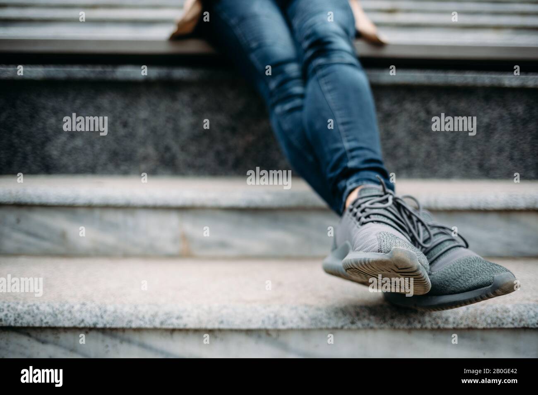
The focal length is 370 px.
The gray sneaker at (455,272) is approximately 10 centimetres in width.
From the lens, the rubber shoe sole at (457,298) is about 52 centimetres away.
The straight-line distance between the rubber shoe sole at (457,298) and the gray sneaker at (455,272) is 4 centimetres.
